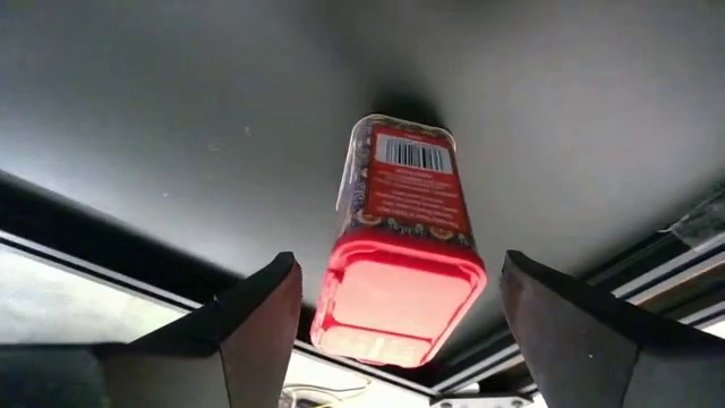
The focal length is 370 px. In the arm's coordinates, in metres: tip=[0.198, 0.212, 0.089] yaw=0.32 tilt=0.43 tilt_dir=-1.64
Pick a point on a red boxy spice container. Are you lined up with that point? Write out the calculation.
Red boxy spice container: at (399, 245)
Spot straight below the gripper: (399, 270)
Error right in the picture ~ 0.000 m
Error up in the picture ~ 0.005 m
Picture right, in the arm's axes = (cos(yaw), sin(yaw)) = (cos(0.32), sin(0.32)) = (0.949, 0.315)
Picture up, in the arm's axes = (-sin(yaw), cos(yaw)) = (-0.315, 0.949)
Move = error right * picture right + error up * picture up = 0.000 * (0.949, 0.315) + 0.005 * (-0.315, 0.949) = (-0.002, 0.005) m
Goal = tip + move = (0.198, 0.212) + (-0.002, 0.005) = (0.196, 0.217) m
Length of the move = sqrt((-0.002)**2 + 0.005**2) = 0.005 m
Lined up (within 0.02 m)? 0.005 < 0.02, so yes
